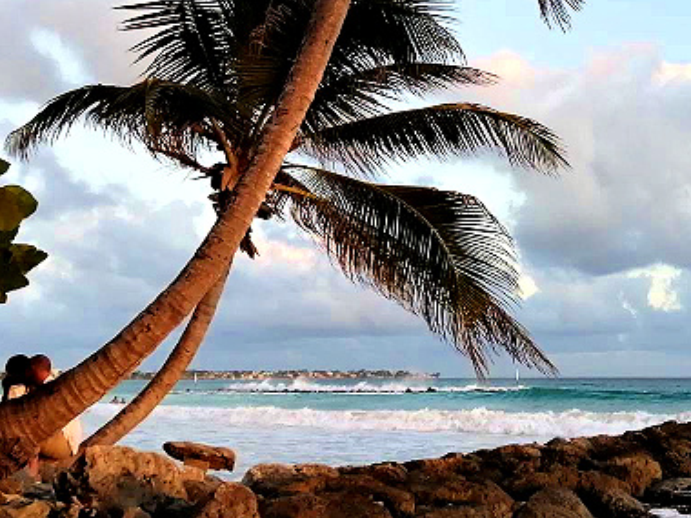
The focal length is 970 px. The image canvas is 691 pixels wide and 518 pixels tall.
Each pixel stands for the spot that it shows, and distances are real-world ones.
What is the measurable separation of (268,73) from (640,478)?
6550 mm

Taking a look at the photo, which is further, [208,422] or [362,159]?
[208,422]

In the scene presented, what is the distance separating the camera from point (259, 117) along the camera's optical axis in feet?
29.4

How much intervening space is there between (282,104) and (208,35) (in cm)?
293

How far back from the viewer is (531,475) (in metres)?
9.67

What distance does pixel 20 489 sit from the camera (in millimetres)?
5629

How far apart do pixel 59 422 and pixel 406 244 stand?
351 centimetres

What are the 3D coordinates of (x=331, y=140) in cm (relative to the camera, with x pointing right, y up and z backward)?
(-12, 113, -947)

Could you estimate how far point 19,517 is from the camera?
476 cm

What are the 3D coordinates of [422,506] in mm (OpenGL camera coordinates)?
(623, -2002, -7723)

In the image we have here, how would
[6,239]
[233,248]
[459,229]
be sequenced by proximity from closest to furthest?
[6,239]
[233,248]
[459,229]

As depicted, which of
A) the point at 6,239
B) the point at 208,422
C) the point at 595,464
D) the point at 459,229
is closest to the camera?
the point at 6,239

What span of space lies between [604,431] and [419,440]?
6185mm

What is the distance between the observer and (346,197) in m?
8.62

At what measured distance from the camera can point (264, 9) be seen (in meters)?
9.36

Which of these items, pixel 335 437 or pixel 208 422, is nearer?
pixel 335 437

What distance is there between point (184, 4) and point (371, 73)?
1.81 metres

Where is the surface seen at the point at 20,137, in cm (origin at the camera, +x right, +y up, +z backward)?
(-311, 117, -994)

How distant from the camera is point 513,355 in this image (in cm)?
788

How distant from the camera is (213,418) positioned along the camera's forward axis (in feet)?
117

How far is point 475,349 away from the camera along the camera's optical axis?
26.1 feet

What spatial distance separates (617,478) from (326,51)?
643cm

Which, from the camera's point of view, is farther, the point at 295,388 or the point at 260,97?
the point at 295,388
